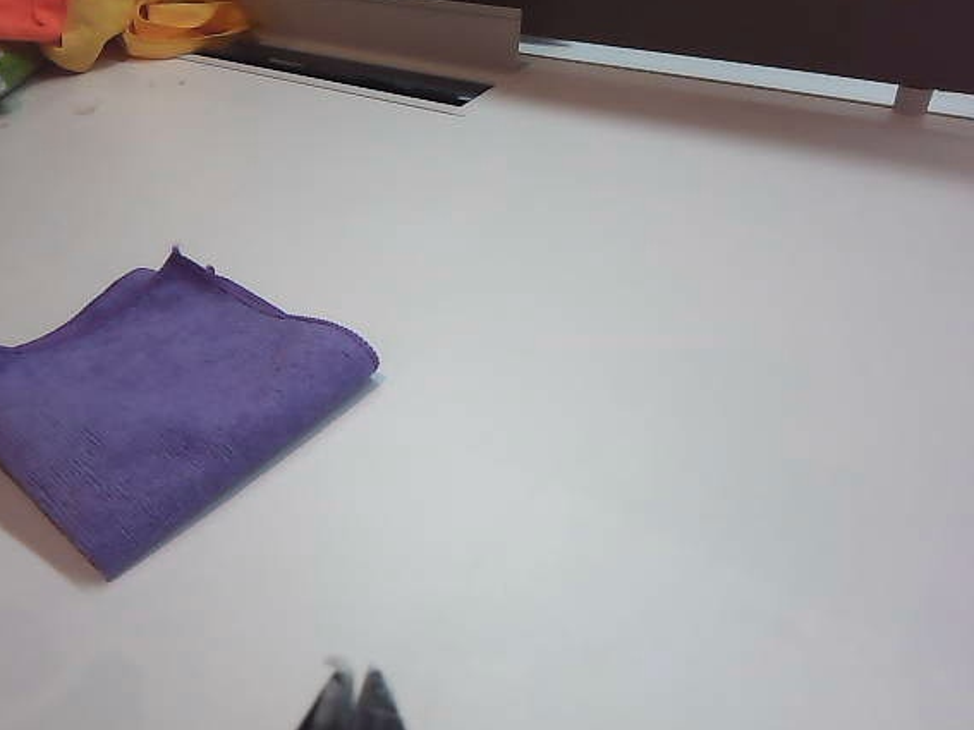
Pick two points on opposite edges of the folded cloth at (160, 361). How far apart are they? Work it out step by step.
Real size ≈ 15.5 cm
Opposite edges: (8, 475), (252, 294)
Apparent size = √((252 − 8)² + (475 − 294)²) = 304 px
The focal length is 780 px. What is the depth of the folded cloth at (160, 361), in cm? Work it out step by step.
Distance from the camera = focal length × real size ÷ apparent size = 780 × 15.5 ÷ 304 = 39.8 cm
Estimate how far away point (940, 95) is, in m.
0.590
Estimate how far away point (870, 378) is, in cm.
36.6
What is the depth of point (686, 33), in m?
0.647
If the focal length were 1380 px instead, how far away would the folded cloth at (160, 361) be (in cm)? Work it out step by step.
Distance from the camera = focal length × real size ÷ apparent size = 1380 × 15.5 ÷ 304 = 70.4 cm
